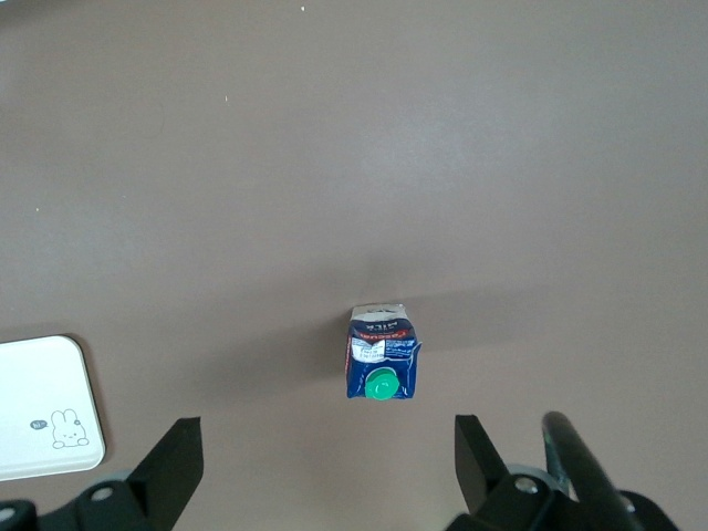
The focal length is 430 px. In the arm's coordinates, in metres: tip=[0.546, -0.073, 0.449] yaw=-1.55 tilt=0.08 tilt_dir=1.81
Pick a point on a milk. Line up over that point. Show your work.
Milk: pixel (381, 353)
Going straight down, the gripper lands at: (370, 267)
Gap right in the image ~ 0.017 m
Gap up in the image ~ -0.058 m
Image right, in the arm's axes = (cos(yaw), sin(yaw)) = (cos(-1.55), sin(-1.55)) = (0.021, -1.000)
Image up, in the arm's axes = (-sin(yaw), cos(yaw)) = (1.000, 0.021)
Move = gap right * image right + gap up * image up = 0.017 * (0.021, -1.000) + (-0.058) * (1.000, 0.021) = (-0.058, -0.018) m
Goal = tip + move = (0.546, -0.073) + (-0.058, -0.018) = (0.488, -0.091) m
Distance to move = sqrt((-0.058)**2 + (-0.018)**2) = 0.061 m
Lined up before the move (within 0.02 m)? 0.061 >= 0.02, so no
